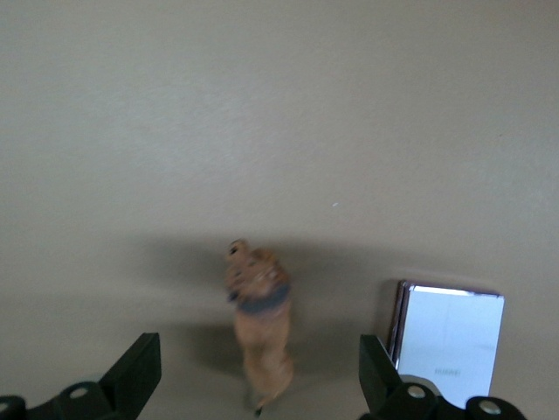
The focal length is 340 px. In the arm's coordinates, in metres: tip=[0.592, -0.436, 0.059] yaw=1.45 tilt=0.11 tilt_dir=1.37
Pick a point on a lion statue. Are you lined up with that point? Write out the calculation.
Lion statue: at (258, 319)
Going straight down, the gripper lands at: (259, 323)
Error right in the picture ≈ 0.000 m
Error up in the picture ≈ 0.002 m
Picture right, in the arm's axes = (cos(yaw), sin(yaw)) = (cos(1.45), sin(1.45)) = (0.121, 0.993)
Picture up, in the arm's axes = (-sin(yaw), cos(yaw)) = (-0.993, 0.121)
Move = error right · picture right + error up · picture up = 0.000 · (0.121, 0.993) + 0.002 · (-0.993, 0.121) = (-0.002, 0.000) m
Target = tip + move = (0.592, -0.436) + (-0.002, 0.000) = (0.590, -0.436) m
Length of the move = √((-0.002)² + 0.000²) = 0.002 m
Lined up (within 0.02 m)? 0.002 < 0.02, so yes
